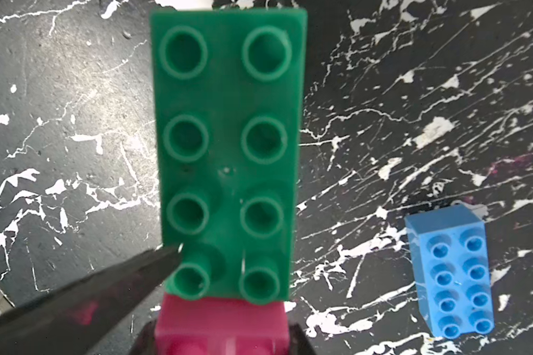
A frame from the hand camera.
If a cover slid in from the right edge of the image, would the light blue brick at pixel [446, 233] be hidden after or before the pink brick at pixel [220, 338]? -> before
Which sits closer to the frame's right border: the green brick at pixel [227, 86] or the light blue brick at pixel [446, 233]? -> the light blue brick
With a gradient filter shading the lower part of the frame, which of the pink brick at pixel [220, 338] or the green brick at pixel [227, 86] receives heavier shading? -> the pink brick
